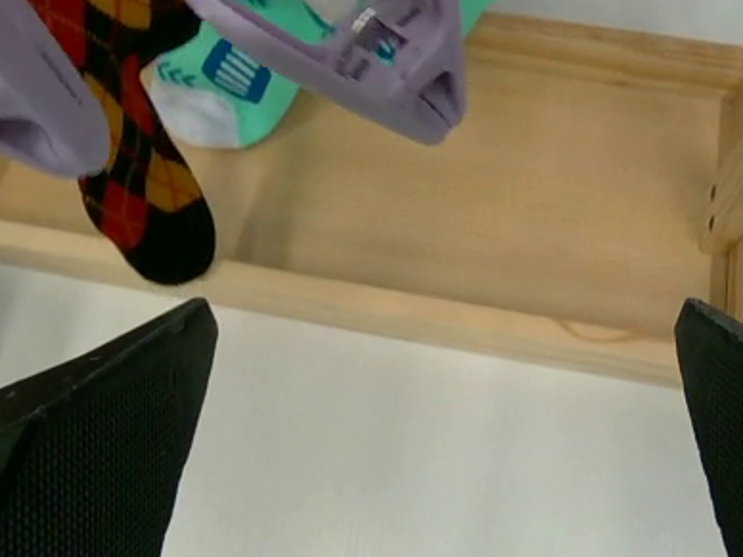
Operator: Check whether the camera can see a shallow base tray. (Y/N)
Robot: Y.
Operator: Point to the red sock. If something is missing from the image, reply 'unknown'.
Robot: (108, 33)
